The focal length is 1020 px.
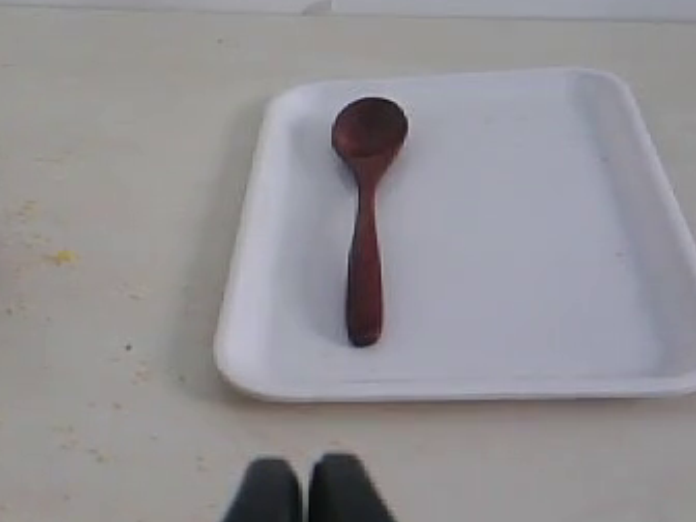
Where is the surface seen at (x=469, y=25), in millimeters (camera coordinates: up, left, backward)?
(151, -78, -659)

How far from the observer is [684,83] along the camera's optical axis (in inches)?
22.65

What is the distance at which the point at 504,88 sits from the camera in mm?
577

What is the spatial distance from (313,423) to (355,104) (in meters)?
0.218

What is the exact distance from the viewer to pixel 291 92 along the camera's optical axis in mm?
574

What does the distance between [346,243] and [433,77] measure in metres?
0.156

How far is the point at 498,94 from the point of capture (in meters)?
0.575

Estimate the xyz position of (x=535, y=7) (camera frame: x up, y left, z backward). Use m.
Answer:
(0.162, -0.119, -0.656)

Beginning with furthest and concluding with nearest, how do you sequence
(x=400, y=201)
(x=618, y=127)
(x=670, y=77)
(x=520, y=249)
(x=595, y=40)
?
(x=595, y=40) > (x=670, y=77) > (x=618, y=127) > (x=400, y=201) > (x=520, y=249)

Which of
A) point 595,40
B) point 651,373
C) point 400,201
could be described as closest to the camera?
point 651,373

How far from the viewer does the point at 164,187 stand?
0.524m

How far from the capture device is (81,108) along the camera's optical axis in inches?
23.76

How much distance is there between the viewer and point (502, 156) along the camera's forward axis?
0.525 m

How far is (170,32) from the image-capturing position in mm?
689

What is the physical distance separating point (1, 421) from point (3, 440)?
11 millimetres

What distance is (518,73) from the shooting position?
57.8 cm

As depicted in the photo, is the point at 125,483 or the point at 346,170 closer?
the point at 125,483

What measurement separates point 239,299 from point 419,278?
0.261 feet

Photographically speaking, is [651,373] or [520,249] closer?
[651,373]

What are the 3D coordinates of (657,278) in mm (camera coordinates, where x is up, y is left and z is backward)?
(-7, -129, -432)

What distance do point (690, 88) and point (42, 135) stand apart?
0.365 m

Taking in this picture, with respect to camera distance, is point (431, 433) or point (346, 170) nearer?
point (431, 433)

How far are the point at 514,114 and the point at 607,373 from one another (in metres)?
0.209
